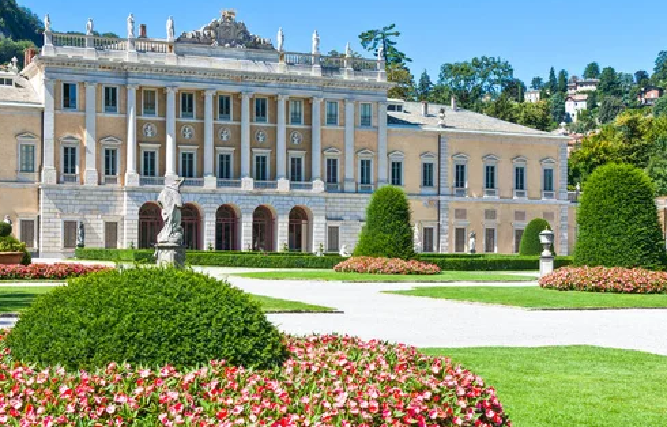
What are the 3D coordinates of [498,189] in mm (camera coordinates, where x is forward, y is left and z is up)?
(67826, -11450, 1649)

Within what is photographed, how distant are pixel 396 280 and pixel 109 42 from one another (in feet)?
114

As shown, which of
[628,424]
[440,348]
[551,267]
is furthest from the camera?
[551,267]

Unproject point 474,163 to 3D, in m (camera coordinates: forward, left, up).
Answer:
(67.21, -9.66, 3.41)

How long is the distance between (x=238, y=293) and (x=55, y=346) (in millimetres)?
1577

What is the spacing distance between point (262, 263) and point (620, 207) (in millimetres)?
20814

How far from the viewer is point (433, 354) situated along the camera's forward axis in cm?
1222

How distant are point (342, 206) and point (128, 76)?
15.7 metres

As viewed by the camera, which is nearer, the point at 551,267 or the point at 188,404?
the point at 188,404

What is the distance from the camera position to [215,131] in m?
61.6

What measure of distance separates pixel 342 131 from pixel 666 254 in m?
38.2

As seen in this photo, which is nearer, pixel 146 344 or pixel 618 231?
pixel 146 344

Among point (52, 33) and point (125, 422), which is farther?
point (52, 33)

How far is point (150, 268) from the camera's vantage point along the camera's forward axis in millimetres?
8536

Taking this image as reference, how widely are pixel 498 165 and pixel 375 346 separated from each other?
5944cm

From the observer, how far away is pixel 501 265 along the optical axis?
143 ft

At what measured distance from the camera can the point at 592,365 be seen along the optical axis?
11761 millimetres

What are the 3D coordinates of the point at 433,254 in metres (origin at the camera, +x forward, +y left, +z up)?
(49.24, -5.03, -2.09)

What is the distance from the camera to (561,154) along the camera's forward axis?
229 feet

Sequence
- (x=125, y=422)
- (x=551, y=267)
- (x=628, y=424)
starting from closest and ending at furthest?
1. (x=125, y=422)
2. (x=628, y=424)
3. (x=551, y=267)

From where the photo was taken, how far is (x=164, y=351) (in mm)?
7758

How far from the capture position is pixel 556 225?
69496mm

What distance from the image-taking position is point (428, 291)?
2606 cm
